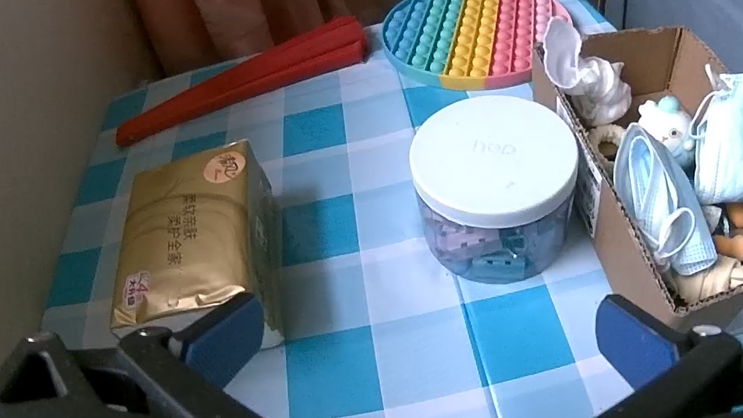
**Question:** In the camera's image, would moving the rainbow pop-it disc straight to the left head it toward the red folded fan? Format: JSON
**Answer:** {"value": "yes"}

**Question:** If the gold tissue pack slid steadily leftward across the picture while the rainbow pop-it disc stayed put, would their side-to-side gap shrink at first? Format: JSON
**Answer:** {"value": "no"}

**Question:** If the image is read out row by row starting from the top, is the red folded fan reached before the gold tissue pack? Format: JSON
**Answer:** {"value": "yes"}

